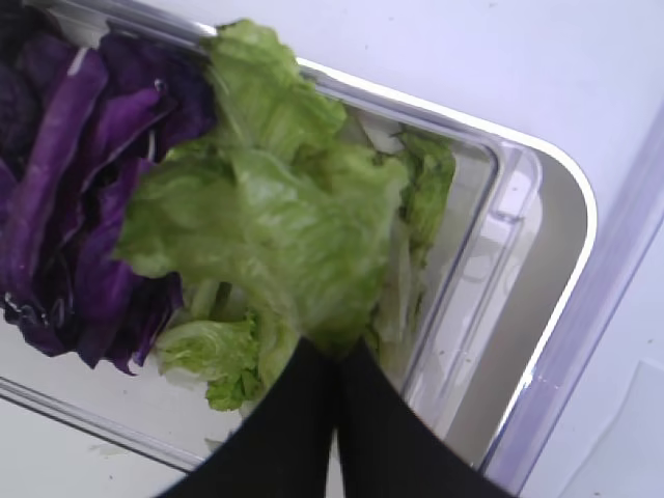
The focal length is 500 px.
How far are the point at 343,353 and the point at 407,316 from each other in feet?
0.211

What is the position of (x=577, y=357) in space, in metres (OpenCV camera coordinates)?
(0.094, 0.048, 0.198)

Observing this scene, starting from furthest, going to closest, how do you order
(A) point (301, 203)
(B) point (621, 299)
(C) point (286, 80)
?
(B) point (621, 299) → (C) point (286, 80) → (A) point (301, 203)

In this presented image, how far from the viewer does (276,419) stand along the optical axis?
80 millimetres

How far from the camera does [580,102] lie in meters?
0.180

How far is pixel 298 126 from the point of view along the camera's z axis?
0.145 meters

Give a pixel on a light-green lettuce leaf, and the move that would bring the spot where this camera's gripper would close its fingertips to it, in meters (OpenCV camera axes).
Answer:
(271,218), offset (-0.013, -0.036, -0.012)

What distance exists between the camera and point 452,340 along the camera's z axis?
15.2 centimetres

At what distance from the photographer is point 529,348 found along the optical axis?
0.602ft

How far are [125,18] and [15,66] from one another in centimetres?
4.2

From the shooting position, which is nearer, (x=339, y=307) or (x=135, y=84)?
(x=339, y=307)

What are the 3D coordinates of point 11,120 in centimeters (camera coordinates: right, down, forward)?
(-11.4, -4.0, 18.0)

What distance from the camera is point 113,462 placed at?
0.777 feet

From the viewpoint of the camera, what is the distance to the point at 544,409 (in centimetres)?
20.4

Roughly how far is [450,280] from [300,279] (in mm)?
58

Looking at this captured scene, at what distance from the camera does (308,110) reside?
0.461 ft
